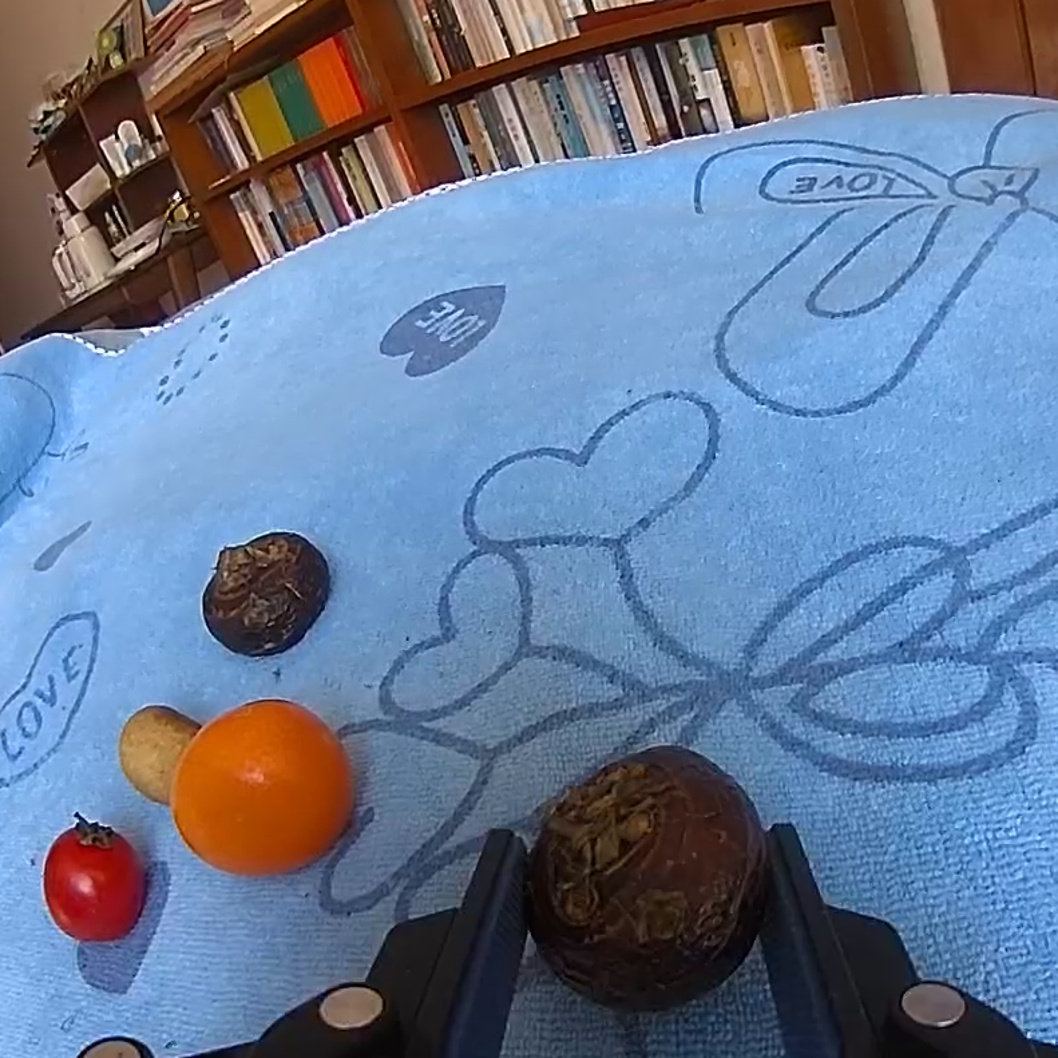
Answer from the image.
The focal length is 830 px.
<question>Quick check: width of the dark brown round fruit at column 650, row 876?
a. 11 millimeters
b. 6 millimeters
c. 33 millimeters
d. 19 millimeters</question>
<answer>c</answer>
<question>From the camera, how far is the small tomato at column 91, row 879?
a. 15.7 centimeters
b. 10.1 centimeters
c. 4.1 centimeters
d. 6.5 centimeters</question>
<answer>a</answer>
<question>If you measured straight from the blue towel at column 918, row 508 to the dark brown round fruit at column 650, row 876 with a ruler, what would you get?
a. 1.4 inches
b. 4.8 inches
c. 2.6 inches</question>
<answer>b</answer>
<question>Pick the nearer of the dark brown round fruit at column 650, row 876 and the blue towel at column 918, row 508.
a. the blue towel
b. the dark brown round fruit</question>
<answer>b</answer>
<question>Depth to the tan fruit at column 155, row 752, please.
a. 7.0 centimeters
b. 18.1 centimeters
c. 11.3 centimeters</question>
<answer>b</answer>
